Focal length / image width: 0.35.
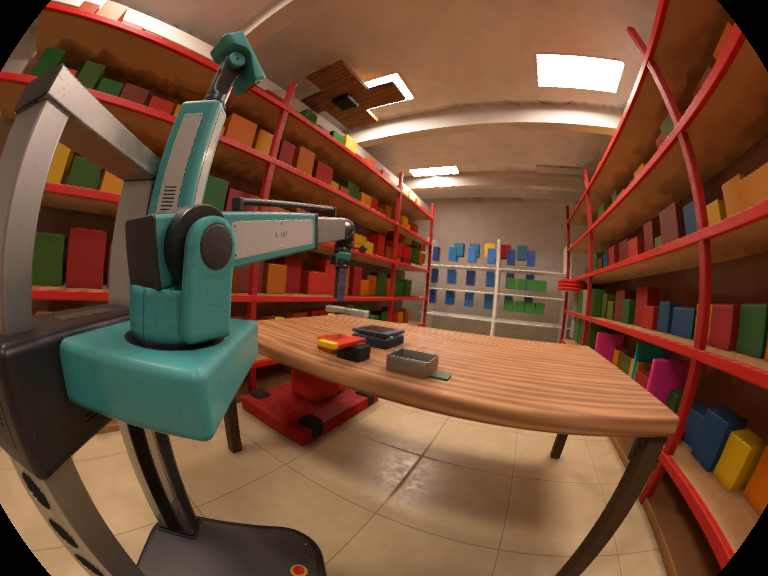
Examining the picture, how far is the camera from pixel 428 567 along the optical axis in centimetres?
60.5

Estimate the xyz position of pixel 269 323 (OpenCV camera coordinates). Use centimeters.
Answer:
(-65.0, 20.1, 140.2)

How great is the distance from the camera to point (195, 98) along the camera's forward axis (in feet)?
4.97

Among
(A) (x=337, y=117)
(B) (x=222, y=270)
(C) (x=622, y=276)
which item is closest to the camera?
(B) (x=222, y=270)

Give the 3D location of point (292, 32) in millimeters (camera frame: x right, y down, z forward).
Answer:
(-929, -2595, 1685)

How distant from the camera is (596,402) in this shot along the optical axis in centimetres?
51.7

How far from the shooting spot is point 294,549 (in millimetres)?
479

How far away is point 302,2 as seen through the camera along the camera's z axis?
1.12m

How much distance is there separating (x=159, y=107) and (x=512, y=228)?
679.1cm

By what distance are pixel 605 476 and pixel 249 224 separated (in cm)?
213.7

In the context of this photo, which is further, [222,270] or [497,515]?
[497,515]

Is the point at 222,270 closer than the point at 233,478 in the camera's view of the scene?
Yes

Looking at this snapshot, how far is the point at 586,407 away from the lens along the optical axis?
0.50 metres

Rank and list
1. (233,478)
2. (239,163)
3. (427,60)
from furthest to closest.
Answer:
1. (427,60)
2. (239,163)
3. (233,478)

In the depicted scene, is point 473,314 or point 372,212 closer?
point 372,212

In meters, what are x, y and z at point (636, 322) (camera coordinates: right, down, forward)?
(2.414, 0.330, 1.706)

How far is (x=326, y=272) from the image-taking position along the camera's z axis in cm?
307.5

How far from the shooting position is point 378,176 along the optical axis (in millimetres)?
3505

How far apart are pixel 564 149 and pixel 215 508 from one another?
5.57m

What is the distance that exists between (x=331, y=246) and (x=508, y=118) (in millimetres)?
2700

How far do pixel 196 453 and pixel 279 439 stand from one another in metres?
0.57

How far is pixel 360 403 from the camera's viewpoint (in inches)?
79.11

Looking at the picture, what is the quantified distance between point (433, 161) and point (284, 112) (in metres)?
3.46
